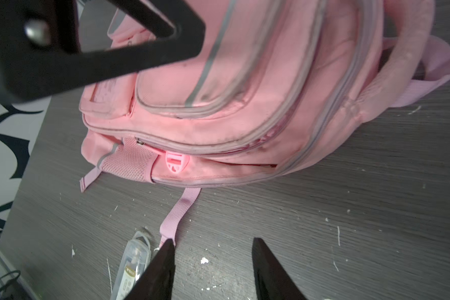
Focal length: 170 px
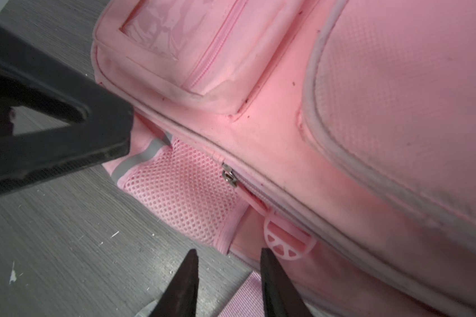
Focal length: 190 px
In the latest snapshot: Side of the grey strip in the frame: left.
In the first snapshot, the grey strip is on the left.
